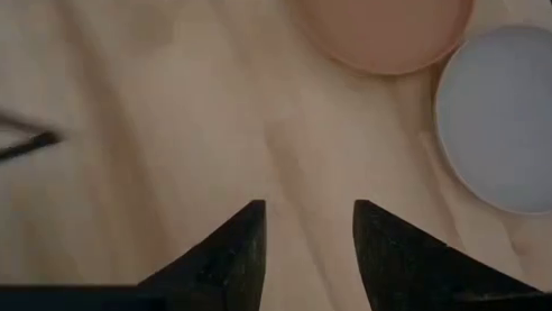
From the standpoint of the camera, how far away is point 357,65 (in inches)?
13.73

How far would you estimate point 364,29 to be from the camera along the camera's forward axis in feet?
1.195

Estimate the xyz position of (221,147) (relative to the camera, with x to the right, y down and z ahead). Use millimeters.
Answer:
(-50, -7, 337)

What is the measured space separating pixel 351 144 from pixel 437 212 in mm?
107

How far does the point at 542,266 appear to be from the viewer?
0.352 meters

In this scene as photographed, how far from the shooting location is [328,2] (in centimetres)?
36.4

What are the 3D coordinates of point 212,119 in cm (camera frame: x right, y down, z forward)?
(-5.9, -3.3, 34.0)

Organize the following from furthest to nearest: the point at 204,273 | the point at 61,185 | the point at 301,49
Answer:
the point at 301,49, the point at 61,185, the point at 204,273

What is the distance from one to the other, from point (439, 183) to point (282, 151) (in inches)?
6.23

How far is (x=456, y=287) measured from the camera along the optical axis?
58 mm

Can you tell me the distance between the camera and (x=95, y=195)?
321 mm

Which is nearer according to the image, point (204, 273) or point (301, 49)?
point (204, 273)

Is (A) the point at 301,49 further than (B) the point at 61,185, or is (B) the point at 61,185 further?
(A) the point at 301,49

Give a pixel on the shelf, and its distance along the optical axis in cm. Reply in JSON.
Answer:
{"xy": [309, 244], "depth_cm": 33.3}

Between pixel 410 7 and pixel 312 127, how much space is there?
166 millimetres

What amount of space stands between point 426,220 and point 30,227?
14.06 inches

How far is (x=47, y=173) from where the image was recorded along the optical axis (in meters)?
0.319

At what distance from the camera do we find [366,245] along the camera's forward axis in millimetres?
93
